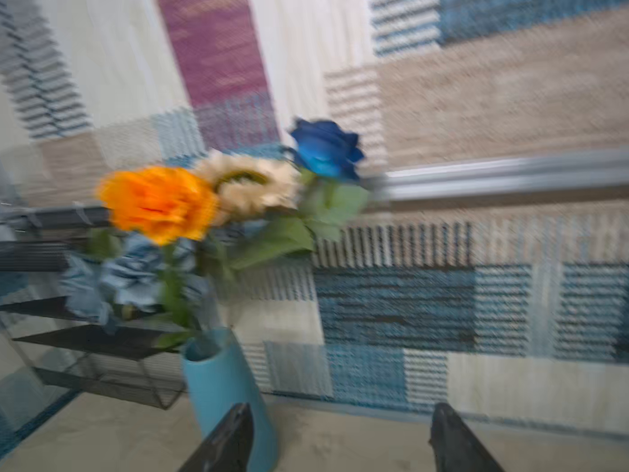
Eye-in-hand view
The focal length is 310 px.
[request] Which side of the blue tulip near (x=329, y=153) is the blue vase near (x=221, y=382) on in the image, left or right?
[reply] Left
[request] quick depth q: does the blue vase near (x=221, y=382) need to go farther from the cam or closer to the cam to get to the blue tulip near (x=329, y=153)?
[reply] Closer
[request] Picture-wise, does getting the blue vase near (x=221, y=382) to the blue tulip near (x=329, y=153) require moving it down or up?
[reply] Up
